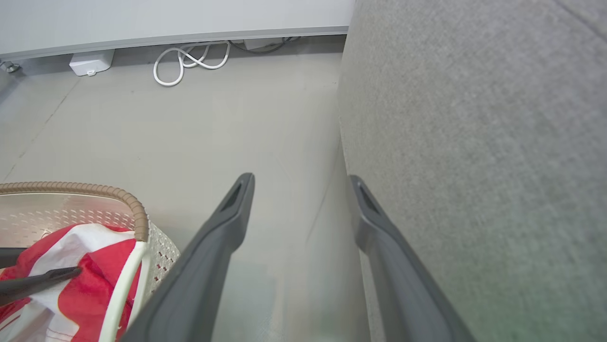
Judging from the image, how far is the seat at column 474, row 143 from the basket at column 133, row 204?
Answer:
Looks like 28.2 centimetres.
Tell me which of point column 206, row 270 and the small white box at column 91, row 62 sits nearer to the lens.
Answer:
The nearer one is point column 206, row 270.
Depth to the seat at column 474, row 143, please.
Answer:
The camera is 9.4 centimetres from the seat at column 474, row 143.
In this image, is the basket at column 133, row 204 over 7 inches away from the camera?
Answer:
Yes
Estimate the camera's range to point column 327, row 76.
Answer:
Point column 327, row 76 sits about 58.1 centimetres away.
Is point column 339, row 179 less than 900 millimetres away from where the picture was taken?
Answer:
Yes
